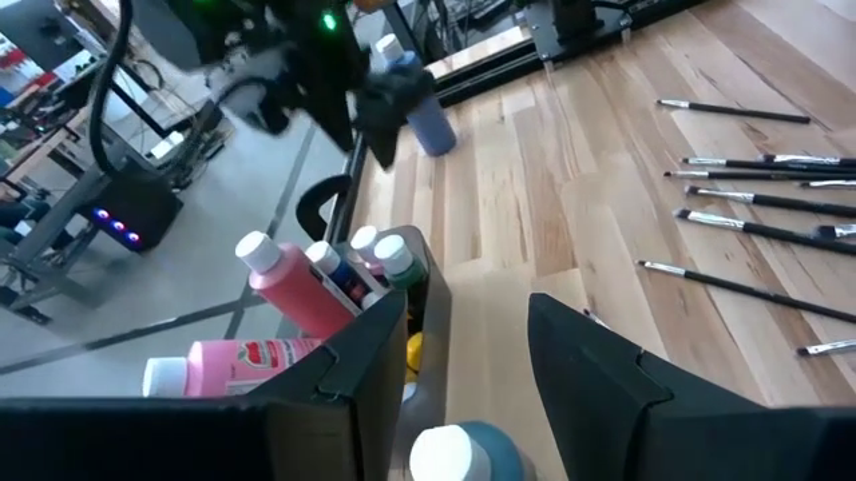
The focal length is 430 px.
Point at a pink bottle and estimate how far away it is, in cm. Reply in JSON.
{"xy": [286, 279], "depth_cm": 34.2}
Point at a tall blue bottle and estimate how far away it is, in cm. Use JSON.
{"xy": [438, 127], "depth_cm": 59.0}
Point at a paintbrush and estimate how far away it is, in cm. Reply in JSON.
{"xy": [700, 218], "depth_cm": 36.6}
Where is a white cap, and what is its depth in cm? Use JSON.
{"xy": [165, 376], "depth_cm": 28.7}
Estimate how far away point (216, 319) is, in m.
2.12
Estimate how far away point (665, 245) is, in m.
0.37
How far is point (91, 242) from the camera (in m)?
3.19
